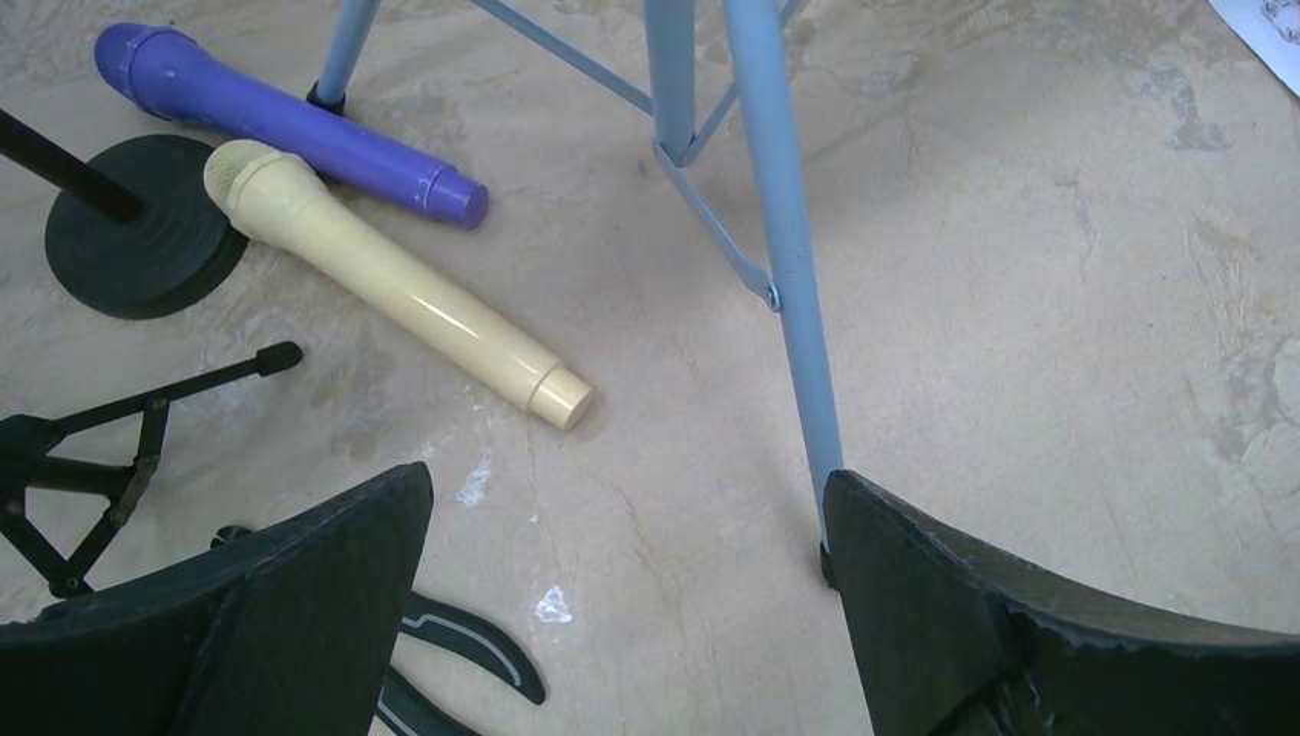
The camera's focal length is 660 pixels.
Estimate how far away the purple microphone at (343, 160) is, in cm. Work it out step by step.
True span ≈ 23.2 cm
Edges: (97, 40), (477, 225)
Apparent span = sqrt((477 - 97)^2 + (225 - 40)^2) = 423 px
Depth = focal length * true span / apparent span = 660 * 23.2 / 423 = 36.2 cm
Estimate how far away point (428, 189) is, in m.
0.344
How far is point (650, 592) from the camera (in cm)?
30.8
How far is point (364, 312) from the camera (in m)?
0.355
